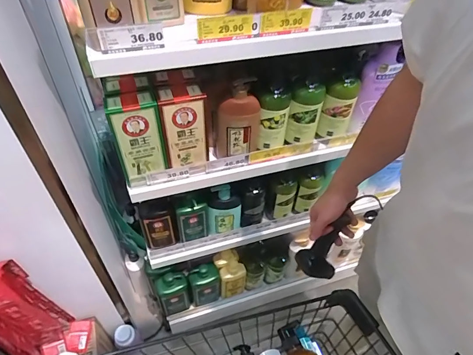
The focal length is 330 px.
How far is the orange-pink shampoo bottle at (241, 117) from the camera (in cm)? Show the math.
Edge pixels: (238, 79), (238, 155)
Physical size ≈ 16.4 cm
Size in the image = 155 − 79 = 76 px
Depth = focal length × physical size ÷ size in the image = 330 × 16.4 ÷ 76 = 71.2 cm
